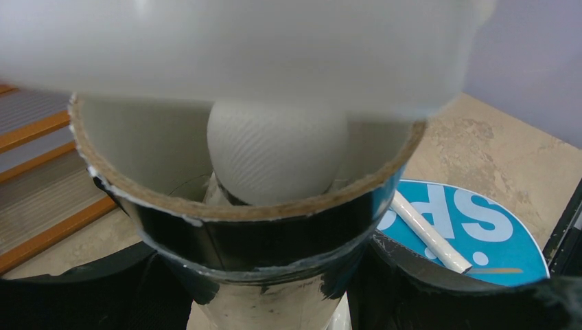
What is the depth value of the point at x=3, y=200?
approx. 47.9 centimeters
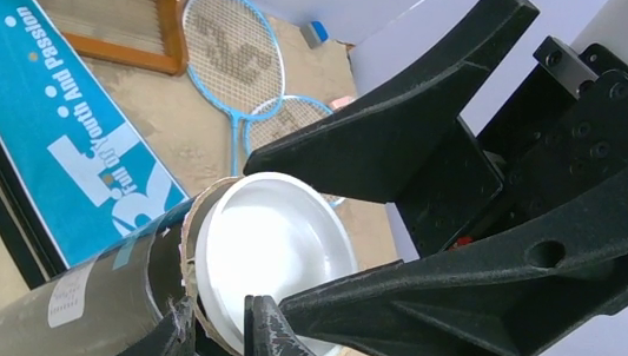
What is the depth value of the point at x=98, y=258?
approx. 20.7 centimeters
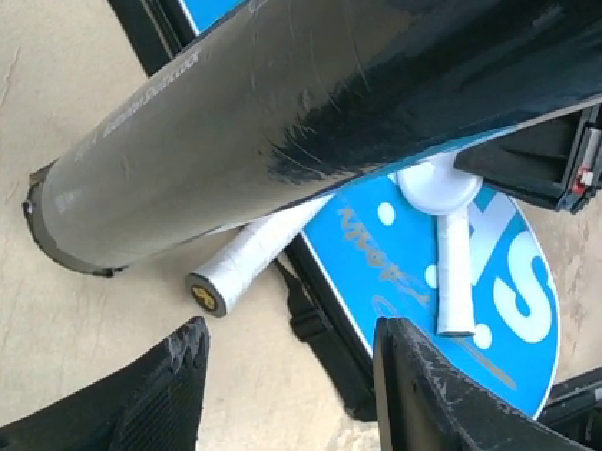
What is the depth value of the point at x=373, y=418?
approx. 42.7 centimeters
